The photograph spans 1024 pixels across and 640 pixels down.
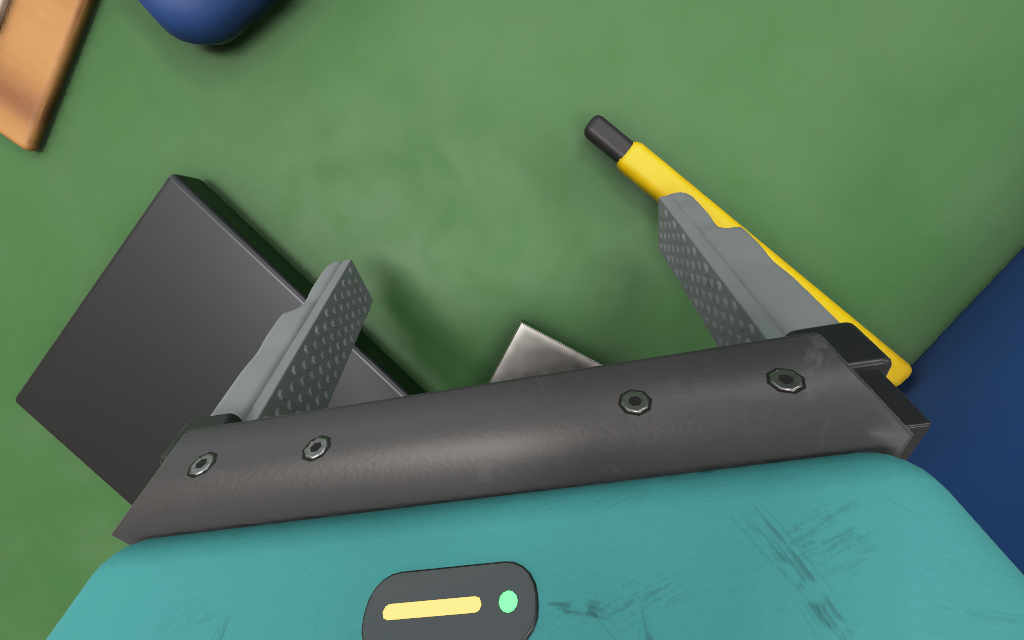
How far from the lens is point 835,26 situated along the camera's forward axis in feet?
0.483

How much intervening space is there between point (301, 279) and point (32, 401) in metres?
0.143

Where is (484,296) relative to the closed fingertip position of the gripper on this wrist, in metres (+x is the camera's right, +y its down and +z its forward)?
(-0.009, 0.015, 0.025)

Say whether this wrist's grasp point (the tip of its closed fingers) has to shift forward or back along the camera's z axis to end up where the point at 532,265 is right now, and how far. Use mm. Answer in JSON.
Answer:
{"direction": "forward", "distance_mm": 21}

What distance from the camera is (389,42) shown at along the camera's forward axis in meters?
0.163

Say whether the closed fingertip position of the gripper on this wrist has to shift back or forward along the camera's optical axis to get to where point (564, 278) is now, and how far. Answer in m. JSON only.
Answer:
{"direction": "forward", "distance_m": 0.021}

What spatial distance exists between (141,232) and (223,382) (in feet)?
0.230

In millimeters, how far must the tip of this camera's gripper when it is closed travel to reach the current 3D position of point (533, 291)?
29

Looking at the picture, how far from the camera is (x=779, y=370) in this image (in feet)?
0.191

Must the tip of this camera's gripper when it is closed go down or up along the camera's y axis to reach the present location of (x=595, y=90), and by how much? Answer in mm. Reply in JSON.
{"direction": "up", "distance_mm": 64}

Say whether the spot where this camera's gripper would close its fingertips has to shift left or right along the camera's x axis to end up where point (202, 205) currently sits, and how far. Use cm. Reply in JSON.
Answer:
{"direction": "left", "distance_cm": 12.3}

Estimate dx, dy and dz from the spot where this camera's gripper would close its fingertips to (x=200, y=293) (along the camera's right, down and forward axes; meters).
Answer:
(-0.128, 0.014, 0.021)

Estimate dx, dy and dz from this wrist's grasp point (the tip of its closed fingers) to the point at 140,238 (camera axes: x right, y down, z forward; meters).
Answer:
(-0.152, -0.009, 0.020)

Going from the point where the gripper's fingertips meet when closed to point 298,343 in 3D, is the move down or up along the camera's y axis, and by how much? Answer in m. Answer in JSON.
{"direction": "down", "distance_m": 0.031}

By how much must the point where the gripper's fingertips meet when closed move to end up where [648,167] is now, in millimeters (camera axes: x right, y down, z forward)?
(54, -32, 1)

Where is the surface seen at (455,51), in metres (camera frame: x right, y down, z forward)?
(-0.022, -0.106, 0.161)

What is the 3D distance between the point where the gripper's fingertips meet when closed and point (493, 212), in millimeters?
28

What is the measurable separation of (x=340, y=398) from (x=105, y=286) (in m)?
0.113

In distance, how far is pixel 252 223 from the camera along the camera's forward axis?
7.13 inches

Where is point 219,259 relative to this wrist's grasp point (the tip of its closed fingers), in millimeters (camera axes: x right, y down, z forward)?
(-118, 0, 18)
